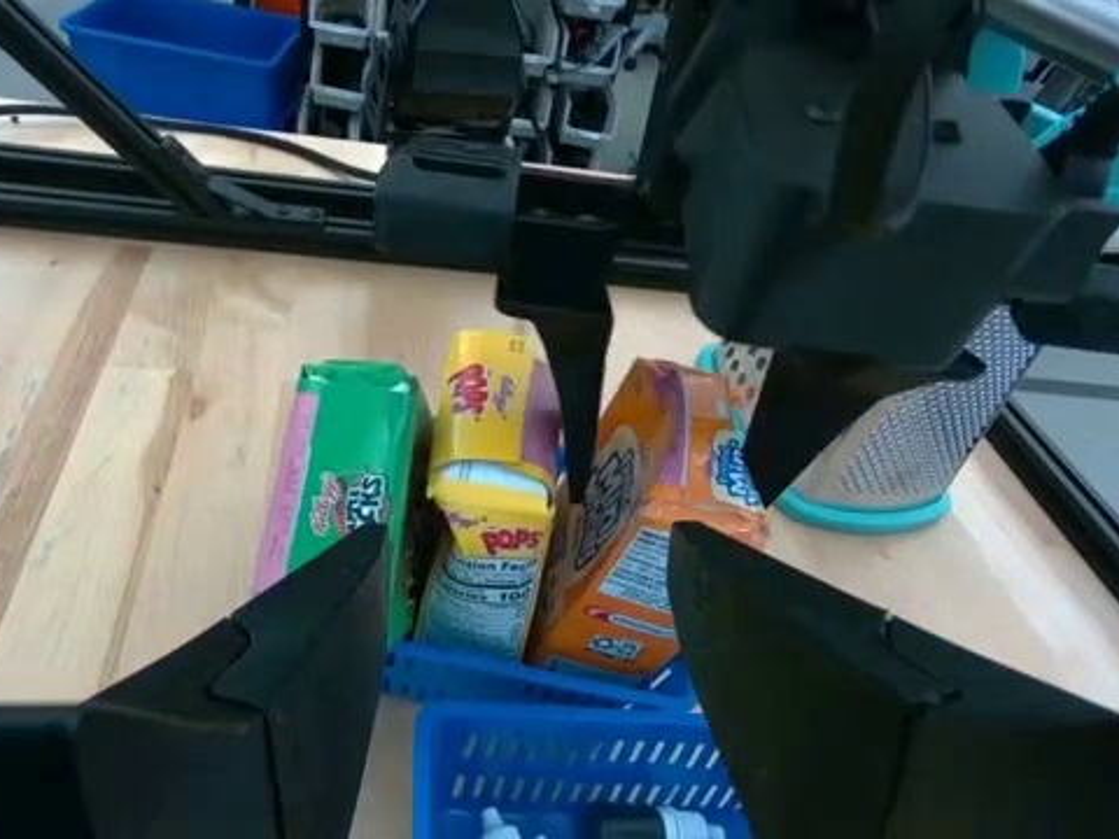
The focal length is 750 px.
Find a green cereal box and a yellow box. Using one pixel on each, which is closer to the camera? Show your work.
Green cereal box: at (348, 478), depth ≈ 19.7 cm
Yellow box: at (493, 455), depth ≈ 21.7 cm
Compare the depths: 19.7 < 21.7
Closer to the camera: green cereal box
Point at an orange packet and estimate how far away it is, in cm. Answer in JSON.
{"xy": [670, 476], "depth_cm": 21.3}
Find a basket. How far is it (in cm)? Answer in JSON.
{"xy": [514, 758], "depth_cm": 24.7}
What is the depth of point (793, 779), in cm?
7.3
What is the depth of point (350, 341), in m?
0.449
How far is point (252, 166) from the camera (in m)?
0.570
